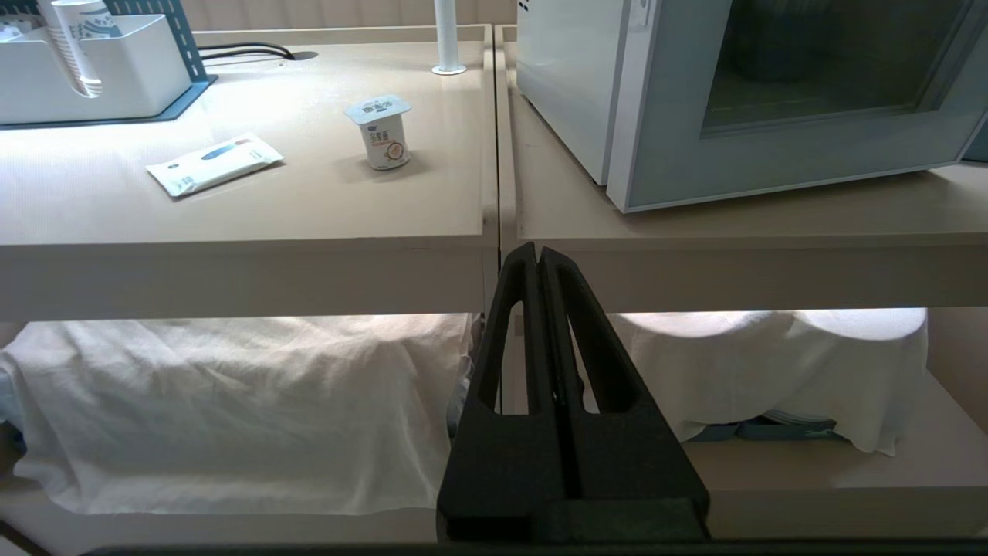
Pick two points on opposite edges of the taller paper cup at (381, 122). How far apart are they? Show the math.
Real size ≈ 7.7 cm
Endpoints: (373, 98), (397, 166)
Size in the image = sqrt((397 - 373)^2 + (166 - 98)^2) = 72 px
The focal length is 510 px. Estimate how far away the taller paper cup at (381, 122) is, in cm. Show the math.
Depth = focal length * real size / size in the image = 510 * 7.7 / 72 = 54.5 cm
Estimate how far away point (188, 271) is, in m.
0.477
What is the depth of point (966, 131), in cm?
49.4
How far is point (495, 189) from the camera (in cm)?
46.7
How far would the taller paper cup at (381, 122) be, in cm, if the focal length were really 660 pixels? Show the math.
Depth = focal length * real size / size in the image = 660 * 7.7 / 72 = 70.6 cm
